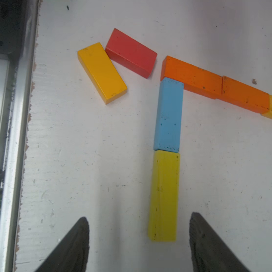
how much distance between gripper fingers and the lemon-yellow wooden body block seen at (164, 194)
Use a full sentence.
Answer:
Measured at the fingertips, my distance to the lemon-yellow wooden body block seen at (164, 194) is 9.6 centimeters.
